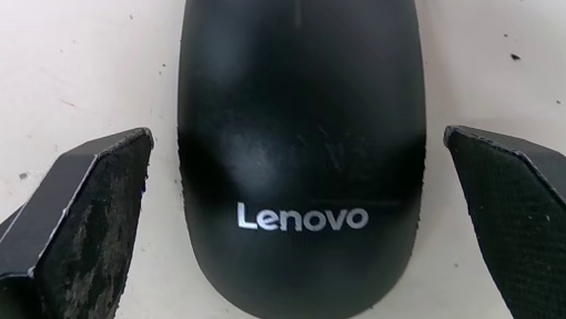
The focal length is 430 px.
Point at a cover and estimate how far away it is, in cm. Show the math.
Location: (301, 95)
Edges: (178, 107), (425, 107)
Apparent size = 425 − 178 = 247 px
True size ≈ 5.9 cm
Distance = focal length × true size / apparent size = 430 × 5.9 / 247 = 10.3 cm
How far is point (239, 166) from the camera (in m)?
0.092
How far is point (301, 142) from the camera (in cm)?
9.1
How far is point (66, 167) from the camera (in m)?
0.070
